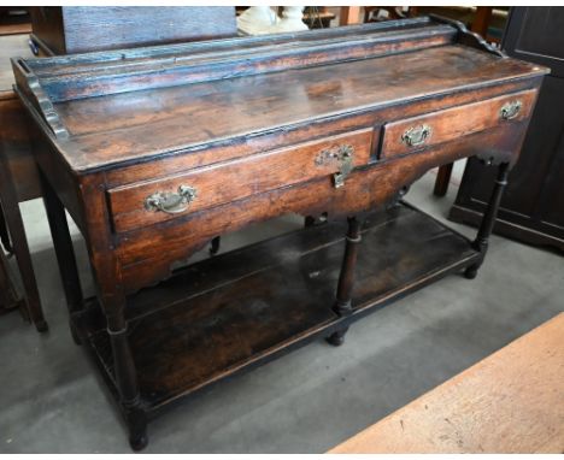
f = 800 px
**The length of the table leg at (x=113, y=307) is what? Say it as you would aloud.**
Two feet.

**For this image, determine the depth of the foot of leg at (x=137, y=429). Say it as you would aloud.**
Seven feet.

**At what distance from the camera does the table leg at (x=113, y=307) appear? Say it as you would aloud.**
Six feet.

